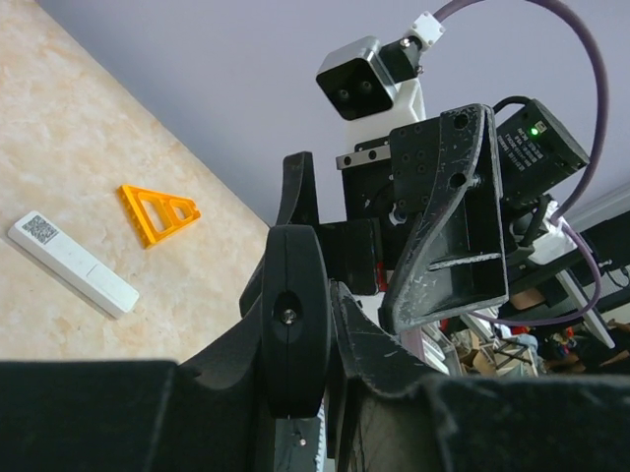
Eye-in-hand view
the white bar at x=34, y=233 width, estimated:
4 cm.
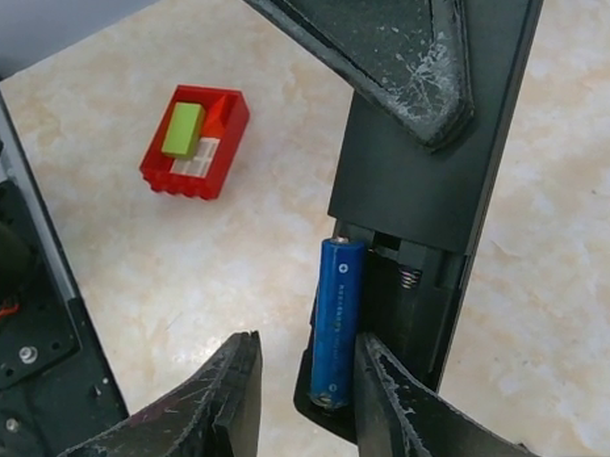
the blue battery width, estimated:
1 cm.
